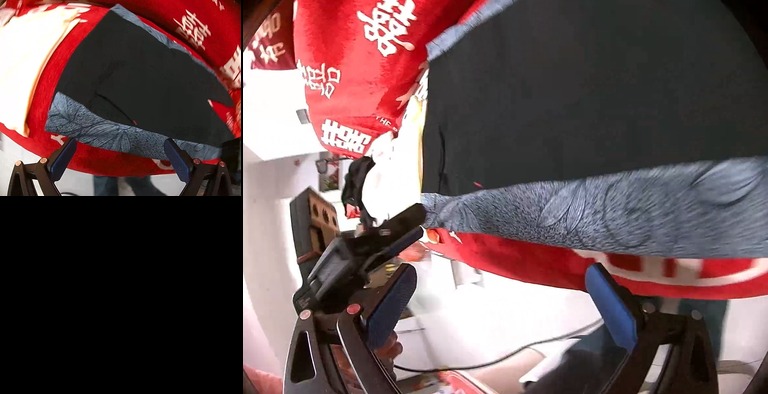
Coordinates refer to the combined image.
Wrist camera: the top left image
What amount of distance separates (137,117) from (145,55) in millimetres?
140

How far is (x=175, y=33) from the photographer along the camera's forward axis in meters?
0.316

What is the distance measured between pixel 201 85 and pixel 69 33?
39.7 centimetres

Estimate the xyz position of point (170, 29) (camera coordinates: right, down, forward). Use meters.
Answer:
(0.191, -0.272, 0.311)

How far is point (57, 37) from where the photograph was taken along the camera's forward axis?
167 millimetres

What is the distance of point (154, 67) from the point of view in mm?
214

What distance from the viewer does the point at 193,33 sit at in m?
0.285

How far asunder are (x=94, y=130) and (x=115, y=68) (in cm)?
10.7

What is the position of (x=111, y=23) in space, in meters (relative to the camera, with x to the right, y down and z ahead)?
(-0.020, -0.186, 0.214)

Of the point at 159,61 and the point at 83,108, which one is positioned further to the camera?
the point at 159,61

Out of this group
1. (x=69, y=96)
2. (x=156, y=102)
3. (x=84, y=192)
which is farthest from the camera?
(x=84, y=192)

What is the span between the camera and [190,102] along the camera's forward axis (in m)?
0.220

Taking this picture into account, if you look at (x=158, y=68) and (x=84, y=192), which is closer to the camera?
(x=158, y=68)

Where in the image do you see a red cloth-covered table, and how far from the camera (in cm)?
(50, 87), 15.1 cm

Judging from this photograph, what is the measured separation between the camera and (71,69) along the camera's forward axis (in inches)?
5.72

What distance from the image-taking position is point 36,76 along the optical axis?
0.468 feet

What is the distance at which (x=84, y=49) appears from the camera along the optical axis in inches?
6.45

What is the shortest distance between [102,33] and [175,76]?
0.640ft
